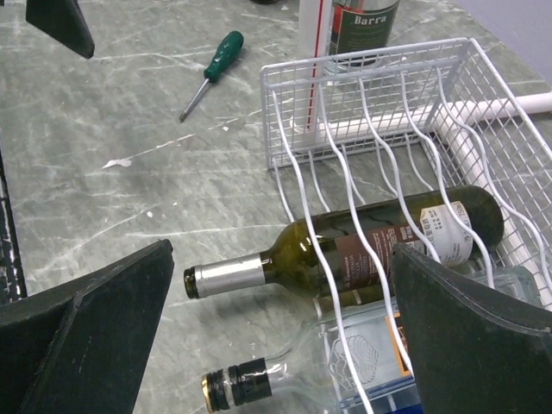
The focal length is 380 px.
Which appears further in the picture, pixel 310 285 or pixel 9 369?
pixel 310 285

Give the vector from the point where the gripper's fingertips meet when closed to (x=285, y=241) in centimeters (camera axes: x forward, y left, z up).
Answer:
(18.4, -0.7, -1.2)

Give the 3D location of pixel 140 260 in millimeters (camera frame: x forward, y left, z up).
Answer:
(123, 44, -17)

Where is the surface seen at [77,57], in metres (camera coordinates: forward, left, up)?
(0.538, 0.280, 0.212)

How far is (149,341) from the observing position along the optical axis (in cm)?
13.0

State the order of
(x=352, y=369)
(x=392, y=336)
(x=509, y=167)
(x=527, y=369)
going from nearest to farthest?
1. (x=527, y=369)
2. (x=352, y=369)
3. (x=392, y=336)
4. (x=509, y=167)

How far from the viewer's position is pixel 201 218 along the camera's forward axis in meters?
0.415

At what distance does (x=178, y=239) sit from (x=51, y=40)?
0.385 m

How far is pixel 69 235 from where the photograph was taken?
40.7cm

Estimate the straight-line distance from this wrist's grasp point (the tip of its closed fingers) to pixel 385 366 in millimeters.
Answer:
177

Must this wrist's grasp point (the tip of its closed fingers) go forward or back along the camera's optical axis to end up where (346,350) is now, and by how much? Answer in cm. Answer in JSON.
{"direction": "forward", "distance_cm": 11.0}

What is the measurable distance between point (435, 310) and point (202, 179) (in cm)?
36.8

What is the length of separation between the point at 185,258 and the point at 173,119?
0.191 meters

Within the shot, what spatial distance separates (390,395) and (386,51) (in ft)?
0.923

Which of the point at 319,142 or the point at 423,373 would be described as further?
the point at 319,142

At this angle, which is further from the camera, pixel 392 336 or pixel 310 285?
pixel 310 285

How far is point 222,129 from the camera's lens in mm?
475

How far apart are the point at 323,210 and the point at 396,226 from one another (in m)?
0.112

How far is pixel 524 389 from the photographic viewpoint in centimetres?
6.0

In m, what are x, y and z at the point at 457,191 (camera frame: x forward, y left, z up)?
(0.341, -0.170, 0.015)

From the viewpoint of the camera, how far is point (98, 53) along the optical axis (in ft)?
1.775

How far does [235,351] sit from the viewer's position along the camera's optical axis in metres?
0.349

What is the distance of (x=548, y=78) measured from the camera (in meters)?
0.513

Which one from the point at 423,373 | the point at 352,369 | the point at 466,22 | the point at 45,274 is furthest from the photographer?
the point at 466,22

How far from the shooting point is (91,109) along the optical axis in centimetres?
49.2

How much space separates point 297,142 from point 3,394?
373 millimetres

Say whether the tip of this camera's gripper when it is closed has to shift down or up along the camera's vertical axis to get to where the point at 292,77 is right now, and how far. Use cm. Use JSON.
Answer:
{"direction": "up", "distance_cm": 13.5}
